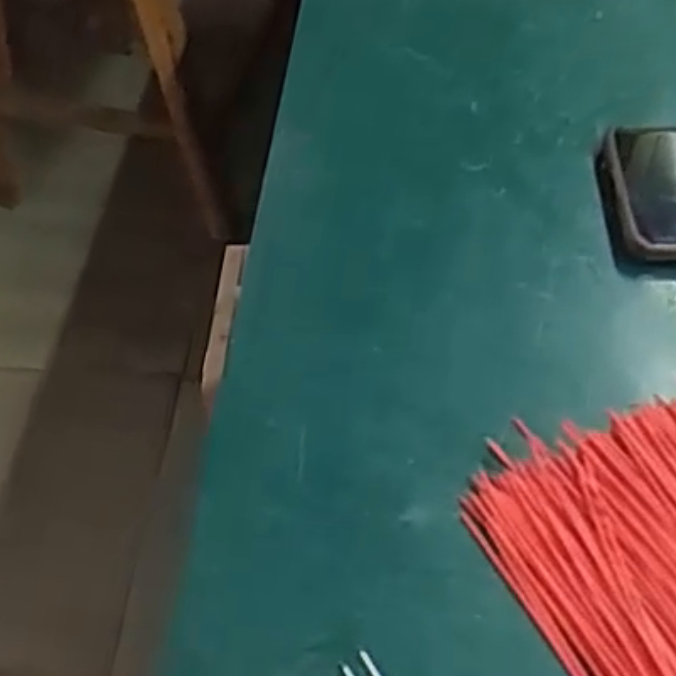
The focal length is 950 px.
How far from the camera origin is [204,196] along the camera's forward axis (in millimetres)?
1232

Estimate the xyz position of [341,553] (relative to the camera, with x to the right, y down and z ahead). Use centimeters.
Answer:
(0.1, 6.9, 31.3)

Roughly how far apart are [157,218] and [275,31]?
1.448 ft

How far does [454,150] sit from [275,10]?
1.17 m

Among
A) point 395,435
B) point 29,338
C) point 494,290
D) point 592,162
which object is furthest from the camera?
point 29,338

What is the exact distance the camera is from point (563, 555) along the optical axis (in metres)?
0.31

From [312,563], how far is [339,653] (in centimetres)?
3.1

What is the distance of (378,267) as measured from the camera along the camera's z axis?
38.8 cm

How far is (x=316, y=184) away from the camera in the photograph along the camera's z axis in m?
0.42

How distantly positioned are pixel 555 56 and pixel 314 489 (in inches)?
10.24

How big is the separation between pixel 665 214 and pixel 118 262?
992 millimetres

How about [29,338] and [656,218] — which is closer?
[656,218]

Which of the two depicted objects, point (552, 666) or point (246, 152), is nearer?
point (552, 666)

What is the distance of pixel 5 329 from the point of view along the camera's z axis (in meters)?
1.29

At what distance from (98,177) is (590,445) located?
1.13m

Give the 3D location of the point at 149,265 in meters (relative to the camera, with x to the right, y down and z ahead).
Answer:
(-0.252, -0.097, 1.252)

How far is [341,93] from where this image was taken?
0.47 meters

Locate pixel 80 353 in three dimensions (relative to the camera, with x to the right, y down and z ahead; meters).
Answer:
(-0.344, 0.019, 1.251)

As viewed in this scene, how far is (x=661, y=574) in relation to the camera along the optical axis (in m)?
0.30

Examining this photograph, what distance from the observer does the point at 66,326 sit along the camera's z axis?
1272 millimetres

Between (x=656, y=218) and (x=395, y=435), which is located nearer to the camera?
(x=395, y=435)

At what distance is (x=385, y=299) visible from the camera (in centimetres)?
37.7

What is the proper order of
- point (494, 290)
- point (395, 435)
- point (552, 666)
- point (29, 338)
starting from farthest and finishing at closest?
point (29, 338)
point (494, 290)
point (395, 435)
point (552, 666)
